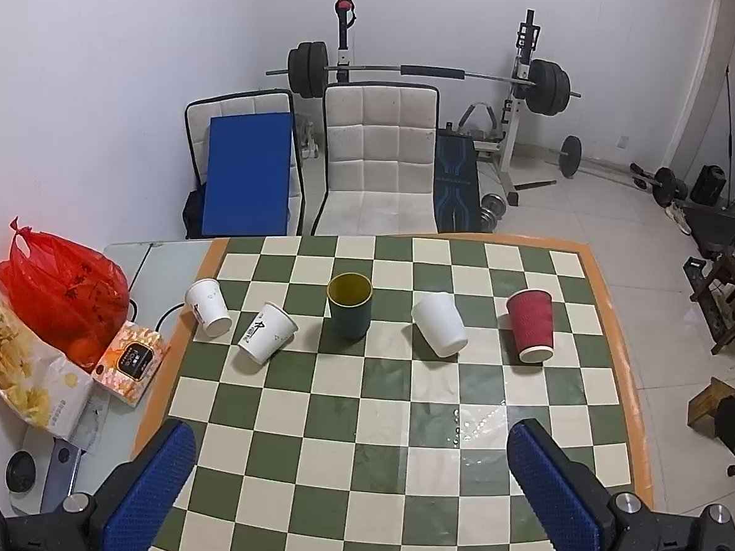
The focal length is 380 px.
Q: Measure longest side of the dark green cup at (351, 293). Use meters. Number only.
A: 0.115
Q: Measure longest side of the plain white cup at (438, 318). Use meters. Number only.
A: 0.104
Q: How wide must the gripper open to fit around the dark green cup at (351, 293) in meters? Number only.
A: 0.063
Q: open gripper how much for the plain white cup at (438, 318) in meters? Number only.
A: 0.067
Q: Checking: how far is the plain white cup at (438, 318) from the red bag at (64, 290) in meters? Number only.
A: 0.651
